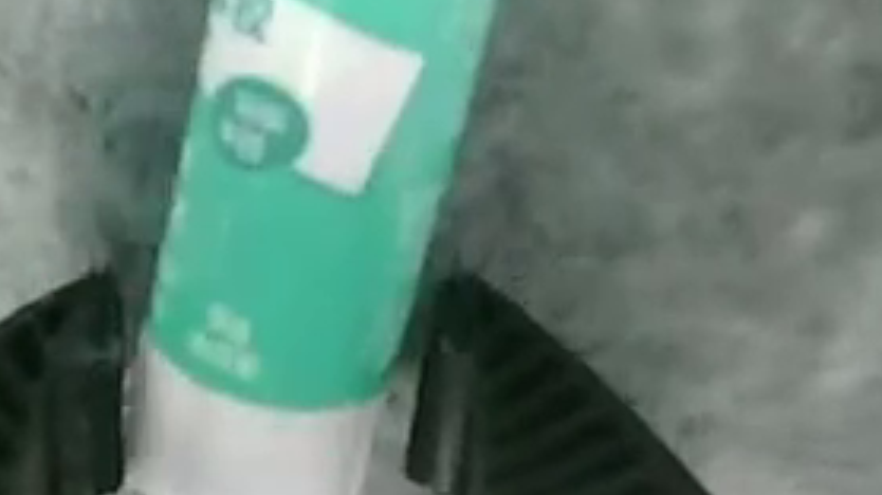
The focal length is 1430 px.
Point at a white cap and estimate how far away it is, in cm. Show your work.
Position in the image: (252, 474)
Edge pixels: (131, 430), (363, 485)
Size in the image = √((363 − 131)² + (485 − 430)²) = 238 px
True size ≈ 2.0 cm
Distance = focal length × true size / size in the image = 1430 × 2.0 / 238 = 12.0 cm
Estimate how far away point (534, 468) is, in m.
0.103
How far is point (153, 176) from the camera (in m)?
0.124
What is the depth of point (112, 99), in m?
0.121
